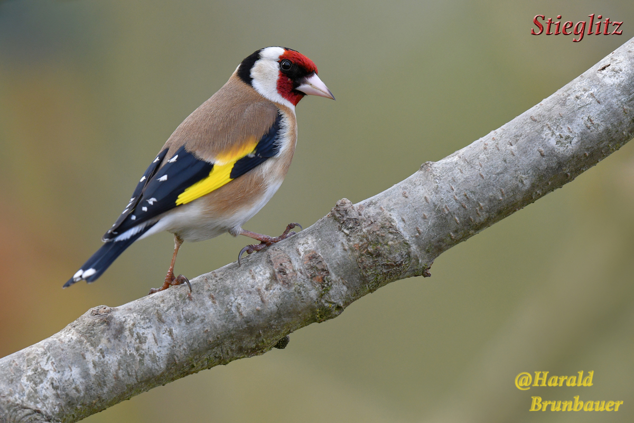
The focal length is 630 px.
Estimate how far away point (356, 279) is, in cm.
17.9
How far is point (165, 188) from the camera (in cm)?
20.4
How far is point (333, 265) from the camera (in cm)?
17.9
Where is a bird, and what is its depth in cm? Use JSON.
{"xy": [217, 162], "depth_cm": 21.4}
